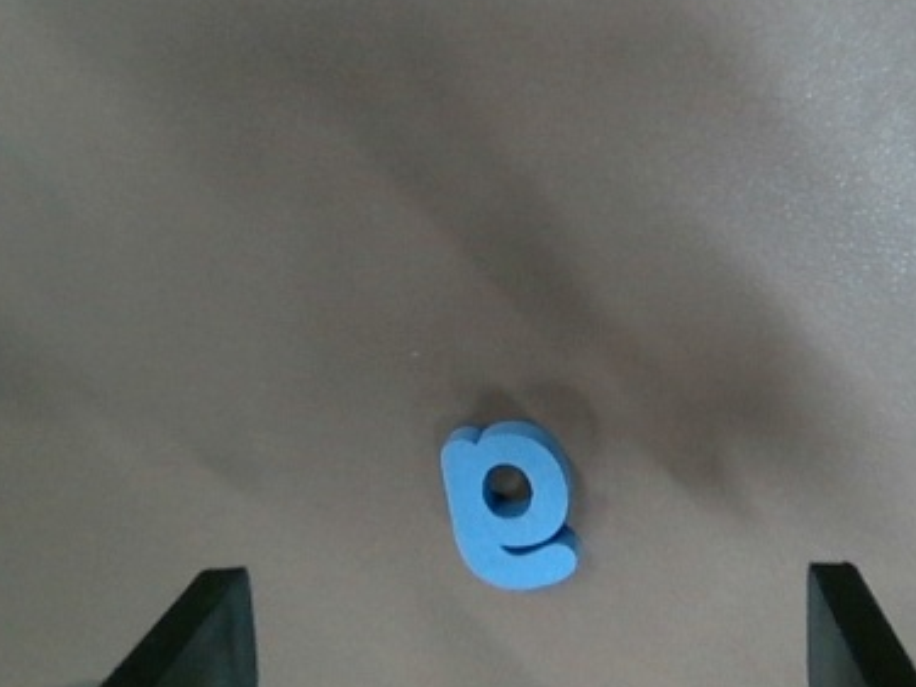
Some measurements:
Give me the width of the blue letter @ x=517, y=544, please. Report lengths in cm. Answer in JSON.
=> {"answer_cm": 2.3}
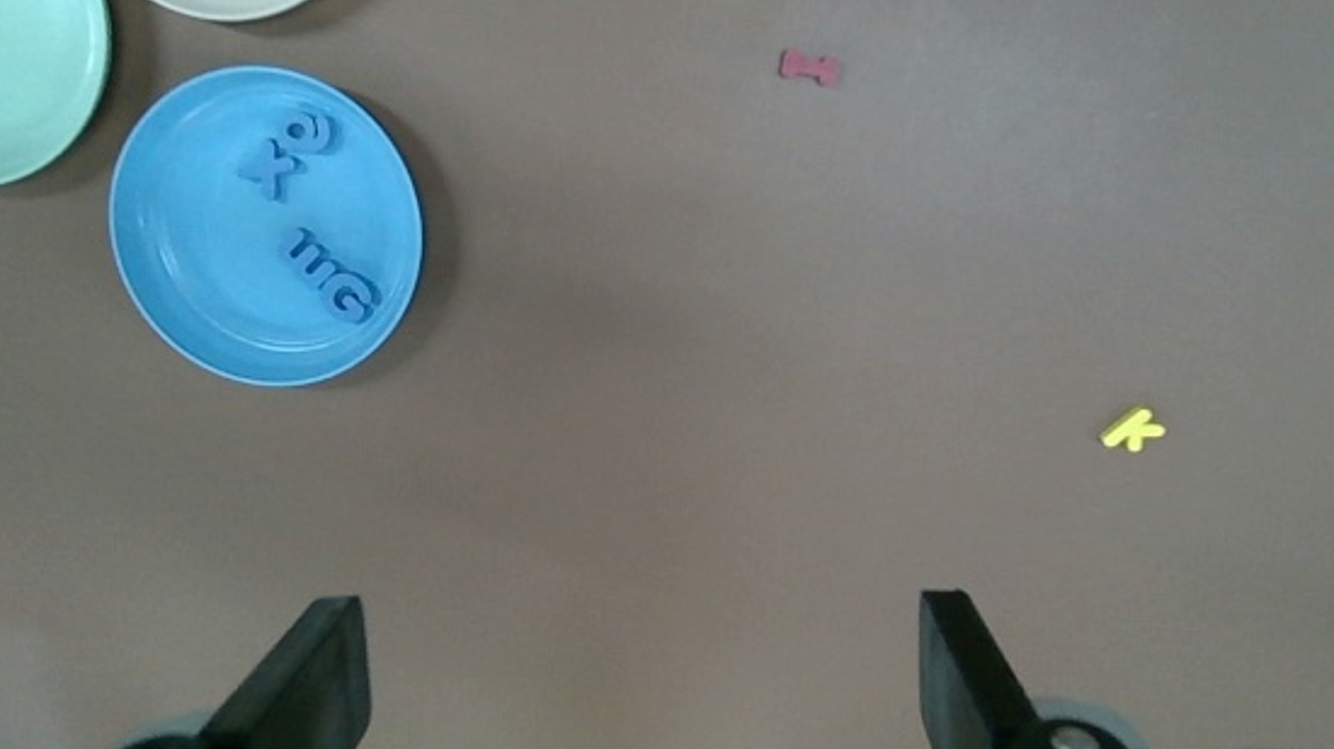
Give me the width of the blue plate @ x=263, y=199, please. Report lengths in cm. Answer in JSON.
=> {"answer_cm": 19.0}
